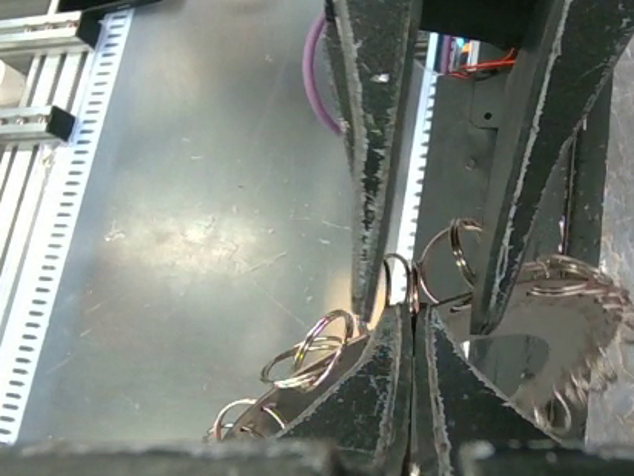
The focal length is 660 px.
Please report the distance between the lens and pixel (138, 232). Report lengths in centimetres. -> Close to 65 cm.
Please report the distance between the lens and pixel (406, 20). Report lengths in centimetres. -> Close to 12 cm.
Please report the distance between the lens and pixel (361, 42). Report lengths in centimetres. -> Close to 12 cm.
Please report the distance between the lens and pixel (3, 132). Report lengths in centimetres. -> Close to 74 cm.
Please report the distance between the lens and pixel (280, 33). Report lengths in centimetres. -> Close to 64 cm.
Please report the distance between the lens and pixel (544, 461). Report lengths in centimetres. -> Close to 3 cm.
